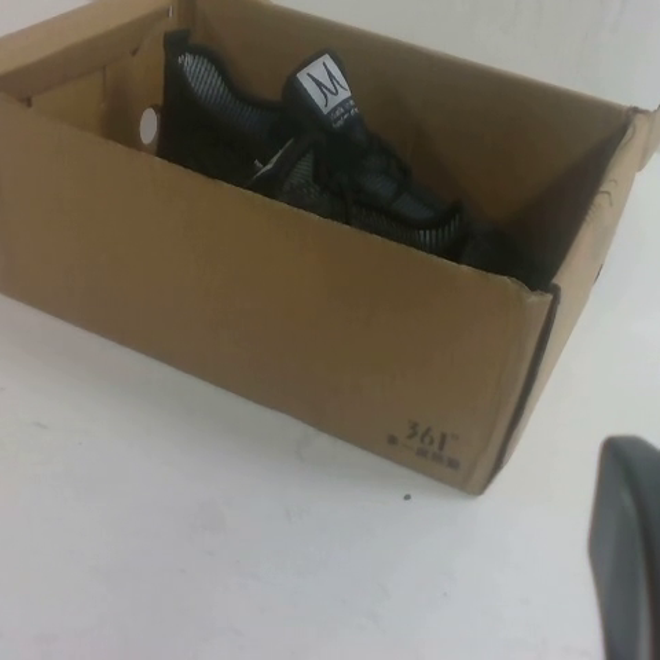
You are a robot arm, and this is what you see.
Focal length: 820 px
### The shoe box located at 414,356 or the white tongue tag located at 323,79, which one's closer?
The closer one is the shoe box.

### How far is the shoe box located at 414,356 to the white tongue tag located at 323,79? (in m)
Roughly 0.198 m.

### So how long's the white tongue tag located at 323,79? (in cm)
3.6 cm end to end.

